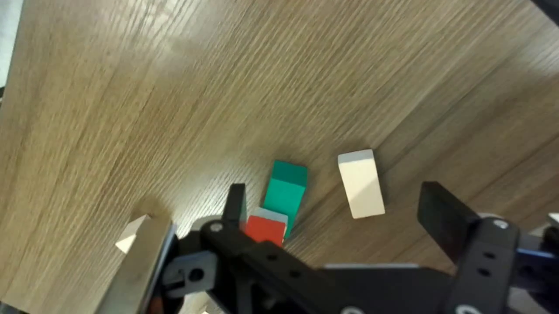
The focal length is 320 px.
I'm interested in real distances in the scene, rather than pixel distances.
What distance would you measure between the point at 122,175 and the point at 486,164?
32.8 cm

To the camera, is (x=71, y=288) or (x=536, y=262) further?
(x=71, y=288)

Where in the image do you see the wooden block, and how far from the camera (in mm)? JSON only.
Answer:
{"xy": [363, 187], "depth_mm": 272}

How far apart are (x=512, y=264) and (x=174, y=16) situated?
0.786 ft

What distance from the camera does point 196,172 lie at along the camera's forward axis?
0.993ft

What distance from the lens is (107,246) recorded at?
0.371 metres

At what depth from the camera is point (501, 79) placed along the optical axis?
22.9 cm

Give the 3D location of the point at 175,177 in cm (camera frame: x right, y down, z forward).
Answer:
(-10.1, 1.9, 30.8)

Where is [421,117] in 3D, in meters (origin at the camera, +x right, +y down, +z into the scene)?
(0.110, -0.032, 0.250)

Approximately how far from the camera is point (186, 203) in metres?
0.324

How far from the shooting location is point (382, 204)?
279mm

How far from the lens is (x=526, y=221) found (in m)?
0.289

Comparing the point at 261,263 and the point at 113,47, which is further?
the point at 113,47

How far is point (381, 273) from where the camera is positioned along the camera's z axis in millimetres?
91

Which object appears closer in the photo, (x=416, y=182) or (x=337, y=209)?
(x=416, y=182)

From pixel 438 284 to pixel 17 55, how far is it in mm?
329

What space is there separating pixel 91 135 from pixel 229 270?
25.3 centimetres

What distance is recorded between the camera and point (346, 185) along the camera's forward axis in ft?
0.893
